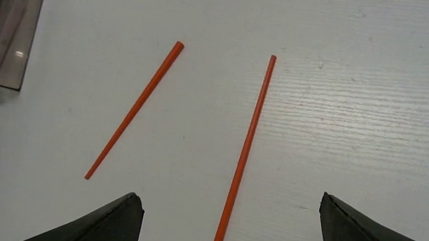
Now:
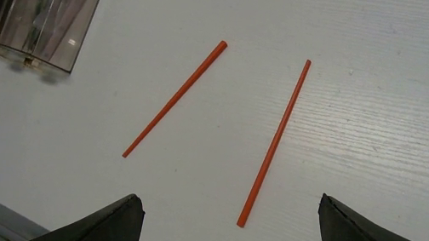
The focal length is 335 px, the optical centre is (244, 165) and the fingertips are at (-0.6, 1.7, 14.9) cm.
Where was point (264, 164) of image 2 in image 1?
[237, 175]
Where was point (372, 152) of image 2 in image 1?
[351, 152]
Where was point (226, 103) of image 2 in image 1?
[189, 111]
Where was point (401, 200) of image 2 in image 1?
[386, 203]
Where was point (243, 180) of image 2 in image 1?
[216, 195]
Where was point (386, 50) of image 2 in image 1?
[357, 37]
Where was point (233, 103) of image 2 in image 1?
[197, 110]
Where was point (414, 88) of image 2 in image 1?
[391, 77]
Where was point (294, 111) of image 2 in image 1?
[263, 113]
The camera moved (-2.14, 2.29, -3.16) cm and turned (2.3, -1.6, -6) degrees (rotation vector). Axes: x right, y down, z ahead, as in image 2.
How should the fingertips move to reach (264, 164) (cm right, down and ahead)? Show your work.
In image 1: (237, 175)
Lens distortion: small
Without the rotation = (237, 175) rotated by (-2.3, 1.6, 6) degrees = (245, 188)
Parallax in y = 188 - 164 = 24 px
Pixels from centre = 188 - 165 = 23 px
Depth = (focal length * move down - pixels from centre * move ahead) / parallax = (335 * 2.29 - 23 * (-3.16)) / 24 = (767.15 - (-72.68)) / 24 = 839.83 / 24 = 35.0 cm
Right of the camera = (x - centre x) * depth / focal length = (264 - 244) * 35.0 / 335 = 2.1 cm
Down from the camera = (y - centre y) * depth / focal length = (164 - 165) * 35.0 / 335 = -0.1 cm
From the fingertips = (right, down, depth) - fingertips = (2.1, -0.1, 35.0) - (-0.6, 1.7, 14.9) = (2.7, -1.8, 20.1) cm
Is that point where the fingertips would close? no
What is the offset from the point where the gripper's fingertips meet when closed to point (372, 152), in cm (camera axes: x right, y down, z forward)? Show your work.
In image 1: (351, 152)
Lens distortion: small
Without the rotation = (351, 152) rotated by (-2.3, 1.6, 6) degrees = (361, 177)
Parallax in y = 177 - 152 = 25 px
Pixels from centre = 177 - 165 = 12 px
Depth = (focal length * move down - pixels from centre * move ahead) / parallax = (335 * 2.29 - 12 * (-3.16)) / 25 = (767.15 - (-37.92)) / 25 = 805.07 / 25 = 32.2 cm
Right of the camera = (x - centre x) * depth / focal length = (372 - 244) * 32.2 / 335 = 12.3 cm
Down from the camera = (y - centre y) * depth / focal length = (152 - 165) * 32.2 / 335 = -1.2 cm
From the fingertips = (right, down, depth) - fingertips = (12.3, -1.2, 32.2) - (-0.6, 1.7, 14.9) = (12.9, -2.9, 17.3) cm
Is that point where the fingertips would close? no
